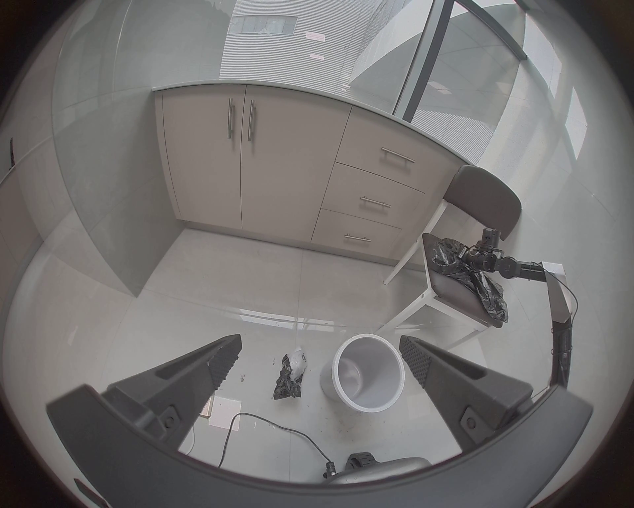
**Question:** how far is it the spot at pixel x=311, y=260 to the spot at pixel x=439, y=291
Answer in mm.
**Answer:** 689 mm

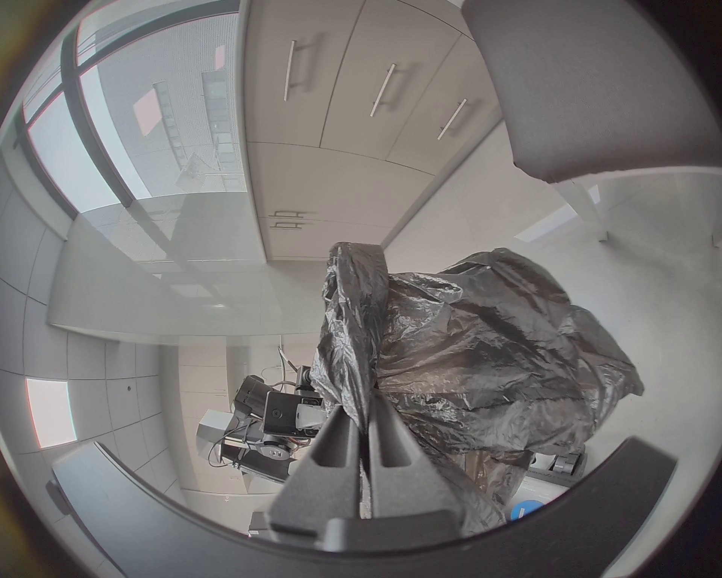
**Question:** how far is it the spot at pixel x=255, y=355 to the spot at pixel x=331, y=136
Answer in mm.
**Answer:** 2906 mm

